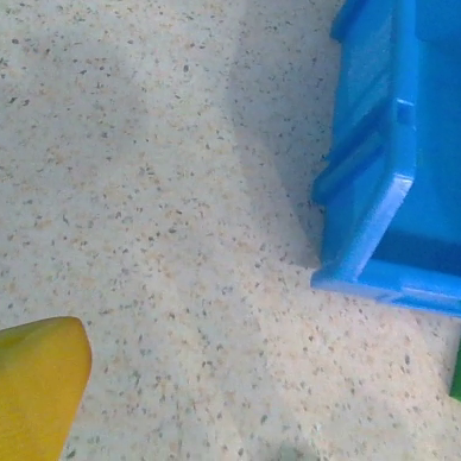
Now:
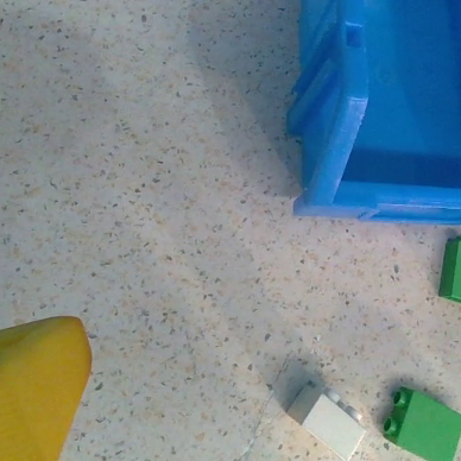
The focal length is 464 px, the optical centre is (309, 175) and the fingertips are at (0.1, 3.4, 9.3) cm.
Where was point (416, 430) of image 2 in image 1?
out of view
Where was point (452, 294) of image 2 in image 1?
out of view
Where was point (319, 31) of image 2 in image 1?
[361, 104]
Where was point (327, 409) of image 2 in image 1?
out of view
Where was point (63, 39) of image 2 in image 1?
[104, 77]
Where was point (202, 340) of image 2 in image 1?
[193, 413]
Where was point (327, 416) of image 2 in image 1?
out of view
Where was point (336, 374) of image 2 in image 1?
out of view
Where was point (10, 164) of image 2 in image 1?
[25, 193]
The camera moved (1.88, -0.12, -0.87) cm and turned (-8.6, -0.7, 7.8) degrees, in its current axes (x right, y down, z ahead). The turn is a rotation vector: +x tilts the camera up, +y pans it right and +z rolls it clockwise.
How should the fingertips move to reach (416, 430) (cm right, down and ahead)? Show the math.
Match in image 1: out of view, so can't triangulate
Estimated depth ≈ 26.6 cm
Right of the camera ≈ 6.2 cm
Down from the camera ≈ 14.8 cm
Offset = (right, down, depth) − fingertips = (6.2, 14.8, 26.6) − (0.1, 3.4, 9.3) = (6.1, 11.4, 17.3) cm
Is that point where the fingertips would close? no
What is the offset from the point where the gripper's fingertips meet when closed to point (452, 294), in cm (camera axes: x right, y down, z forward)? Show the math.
Match in image 1: out of view, so can't triangulate
Estimated depth ≈ 29.8 cm
Right of the camera = (x − centre x) × depth ÷ focal length = (452 − 309) × 29.8 ÷ 464 = 9.2 cm
Down from the camera = (y − centre y) × depth ÷ focal length = (294 − 175) × 29.8 ÷ 464 = 7.6 cm
Offset = (right, down, depth) − fingertips = (9.2, 7.6, 29.8) − (0.1, 3.4, 9.3) = (9.1, 4.2, 20.5) cm
Is that point where the fingertips would close? no
